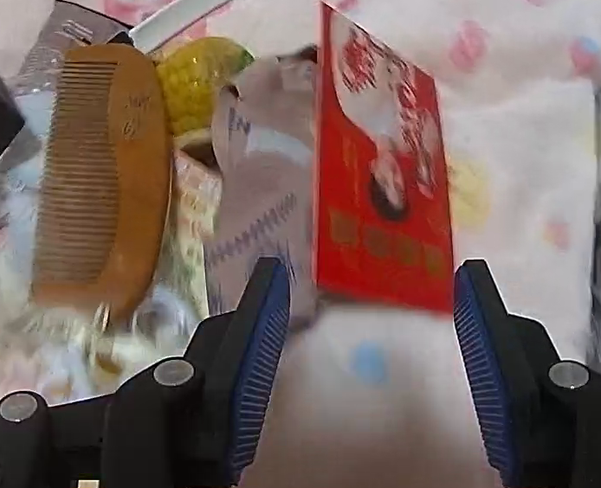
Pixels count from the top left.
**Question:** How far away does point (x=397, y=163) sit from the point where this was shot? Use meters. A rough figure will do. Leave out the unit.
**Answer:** 0.23

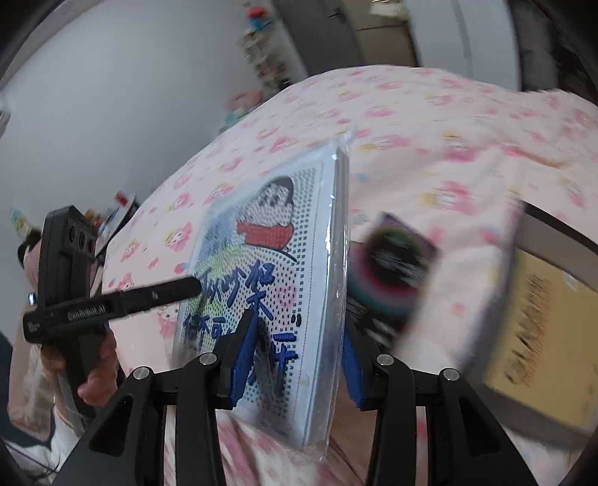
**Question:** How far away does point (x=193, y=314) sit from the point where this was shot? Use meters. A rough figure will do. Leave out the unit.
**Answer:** 0.17

